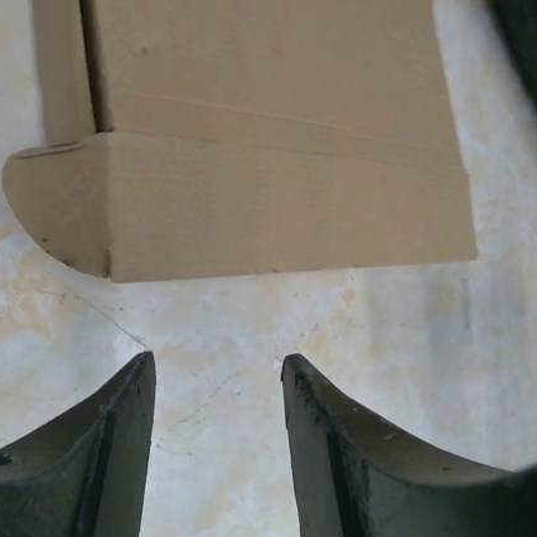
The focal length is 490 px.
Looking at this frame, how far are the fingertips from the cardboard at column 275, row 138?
141 millimetres

